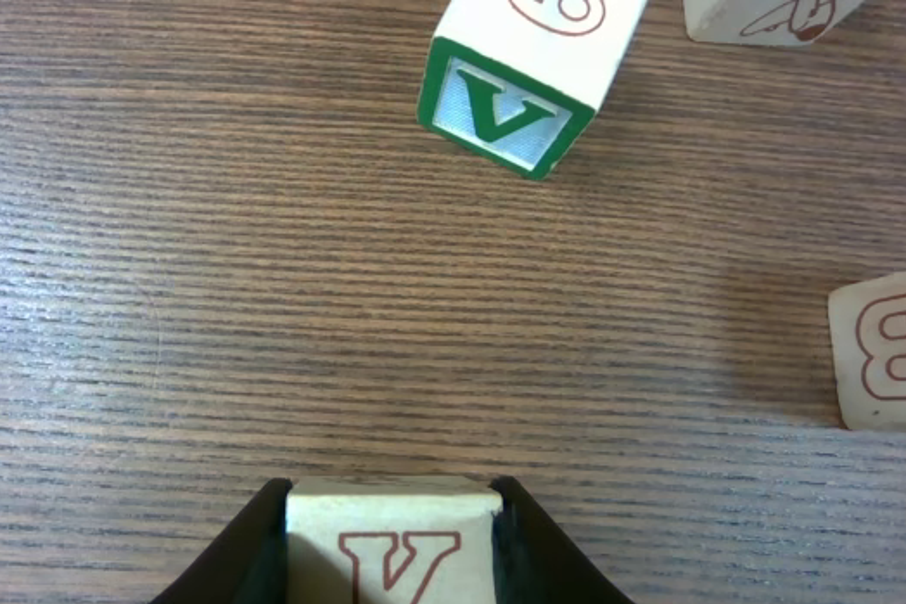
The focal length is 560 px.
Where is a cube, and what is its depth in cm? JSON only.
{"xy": [889, 312], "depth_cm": 10.4}
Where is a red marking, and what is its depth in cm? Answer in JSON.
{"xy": [389, 577], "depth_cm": 7.8}
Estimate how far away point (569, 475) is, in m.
0.109
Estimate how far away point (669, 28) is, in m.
0.128
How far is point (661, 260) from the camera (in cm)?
11.8
